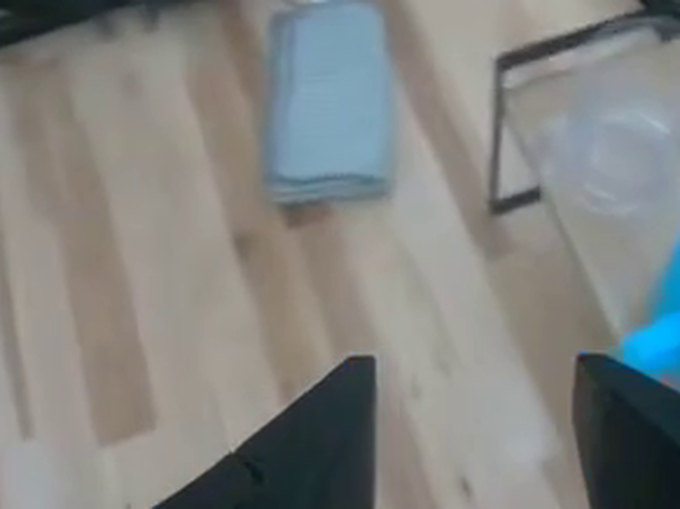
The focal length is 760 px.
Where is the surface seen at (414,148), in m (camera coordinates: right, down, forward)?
(0.063, -0.088, 0.628)

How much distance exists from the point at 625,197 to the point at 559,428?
0.179 meters

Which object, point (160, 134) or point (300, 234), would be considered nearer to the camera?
point (300, 234)

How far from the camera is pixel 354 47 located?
64.9 cm

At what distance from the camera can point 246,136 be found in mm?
657

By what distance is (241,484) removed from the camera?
0.224 ft

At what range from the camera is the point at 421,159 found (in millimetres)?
621

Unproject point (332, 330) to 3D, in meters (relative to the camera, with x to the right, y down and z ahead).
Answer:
(-0.004, 0.056, 0.570)

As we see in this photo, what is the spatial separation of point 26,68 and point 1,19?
5.7 cm

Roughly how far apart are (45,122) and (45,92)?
3.4cm

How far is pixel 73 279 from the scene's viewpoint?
0.623 metres

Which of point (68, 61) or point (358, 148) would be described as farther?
point (68, 61)

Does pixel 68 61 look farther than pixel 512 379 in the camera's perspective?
Yes

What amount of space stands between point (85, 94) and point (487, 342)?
0.424m

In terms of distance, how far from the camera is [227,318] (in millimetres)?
587

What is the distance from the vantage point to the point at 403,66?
66.5 centimetres

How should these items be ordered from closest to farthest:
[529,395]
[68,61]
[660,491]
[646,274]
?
1. [660,491]
2. [646,274]
3. [529,395]
4. [68,61]

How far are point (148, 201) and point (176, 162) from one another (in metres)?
0.042

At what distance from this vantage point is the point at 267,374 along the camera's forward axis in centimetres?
56.3

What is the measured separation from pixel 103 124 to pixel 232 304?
0.218m

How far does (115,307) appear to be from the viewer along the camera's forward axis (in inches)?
23.85

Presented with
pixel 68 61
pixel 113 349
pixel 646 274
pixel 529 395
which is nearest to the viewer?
pixel 646 274

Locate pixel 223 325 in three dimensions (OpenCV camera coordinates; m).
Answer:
(-0.087, 0.054, 0.585)
